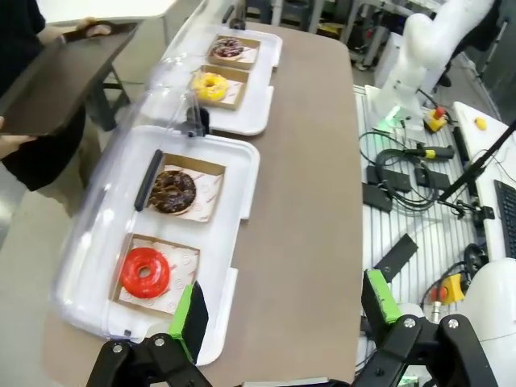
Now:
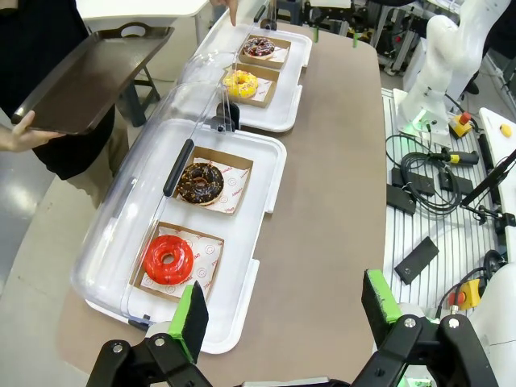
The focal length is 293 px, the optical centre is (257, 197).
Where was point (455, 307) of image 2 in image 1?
[438, 303]
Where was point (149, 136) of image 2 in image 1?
[119, 144]
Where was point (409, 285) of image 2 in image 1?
[389, 283]
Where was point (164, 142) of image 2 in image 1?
[134, 152]
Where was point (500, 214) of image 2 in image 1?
[478, 208]
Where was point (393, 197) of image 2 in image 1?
[369, 195]
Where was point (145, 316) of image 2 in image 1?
[126, 331]
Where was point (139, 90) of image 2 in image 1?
[109, 94]
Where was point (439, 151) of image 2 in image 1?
[414, 147]
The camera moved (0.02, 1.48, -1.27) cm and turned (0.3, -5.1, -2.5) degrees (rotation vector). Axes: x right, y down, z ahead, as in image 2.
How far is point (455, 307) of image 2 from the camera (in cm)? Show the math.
Same point in image 1: (438, 303)
Lens distortion: too large to triangulate
Depth ≈ 57.0 cm
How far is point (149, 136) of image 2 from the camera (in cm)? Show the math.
Same point in image 1: (119, 144)
Lens distortion: too large to triangulate
Depth ≈ 45.3 cm
